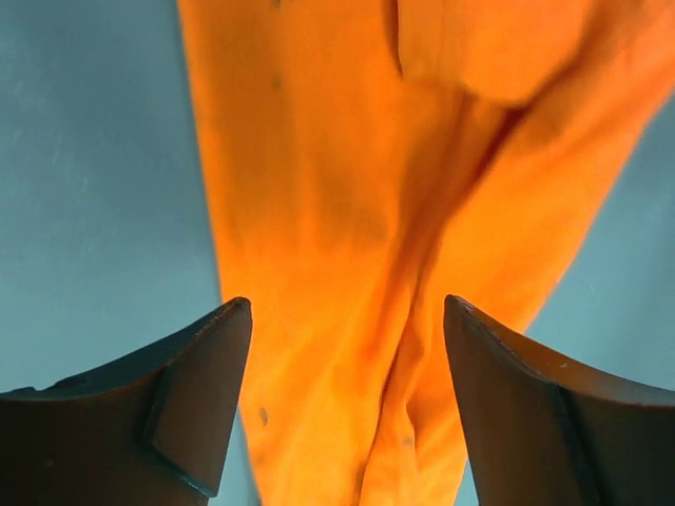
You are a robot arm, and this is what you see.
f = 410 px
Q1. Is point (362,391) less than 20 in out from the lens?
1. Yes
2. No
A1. 1. Yes

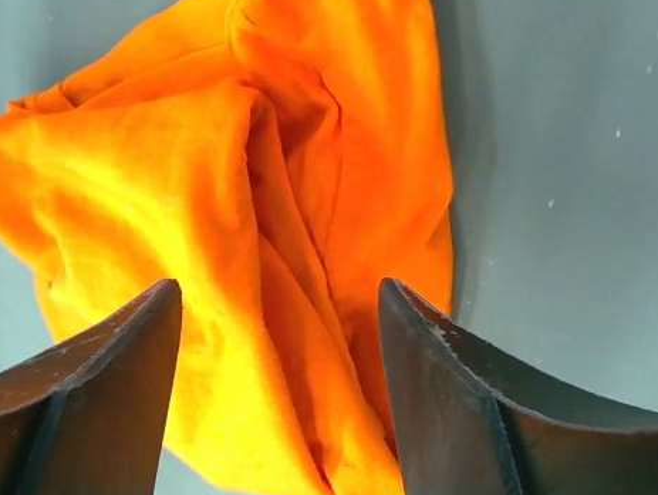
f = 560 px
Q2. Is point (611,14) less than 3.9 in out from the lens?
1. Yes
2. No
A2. 2. No

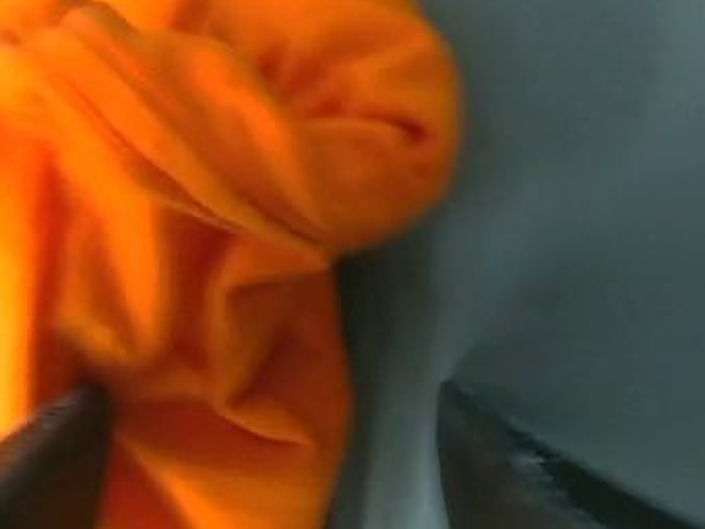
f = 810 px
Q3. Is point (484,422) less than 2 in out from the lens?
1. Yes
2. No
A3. 2. No

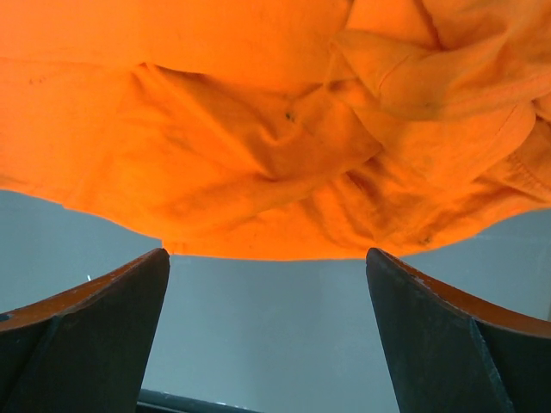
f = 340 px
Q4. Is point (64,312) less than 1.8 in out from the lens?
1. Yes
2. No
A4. 2. No

